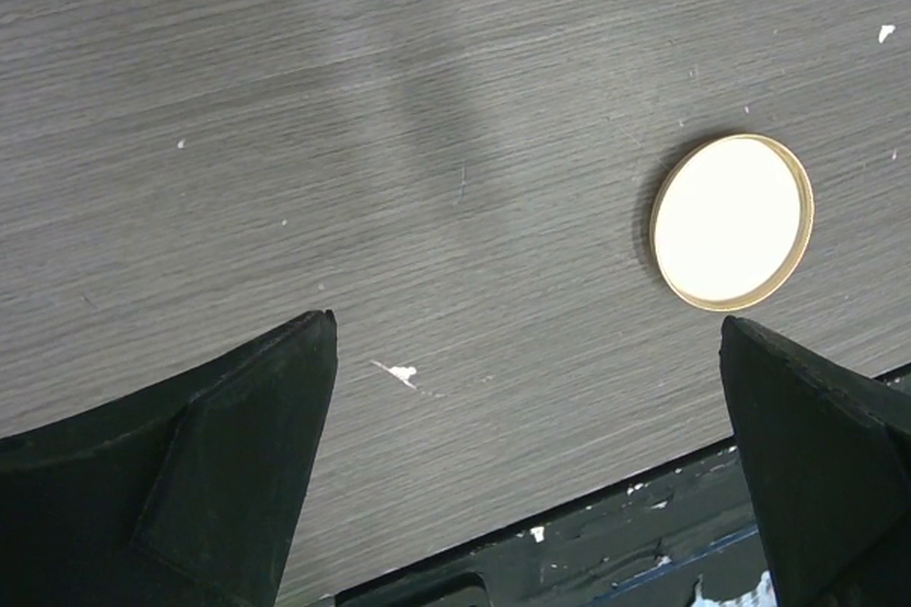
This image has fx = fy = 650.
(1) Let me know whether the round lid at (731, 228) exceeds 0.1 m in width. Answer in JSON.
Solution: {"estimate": false}
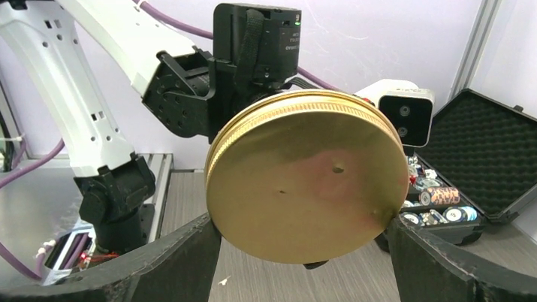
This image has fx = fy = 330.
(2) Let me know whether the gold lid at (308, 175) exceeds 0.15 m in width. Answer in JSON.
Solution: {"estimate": false}
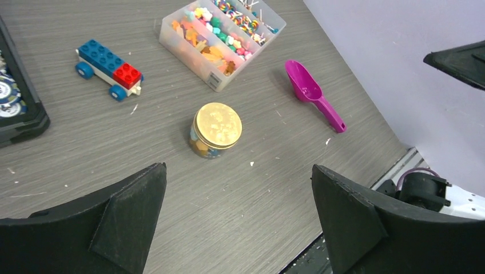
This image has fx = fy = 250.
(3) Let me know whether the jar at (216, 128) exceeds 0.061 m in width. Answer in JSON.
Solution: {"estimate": true}
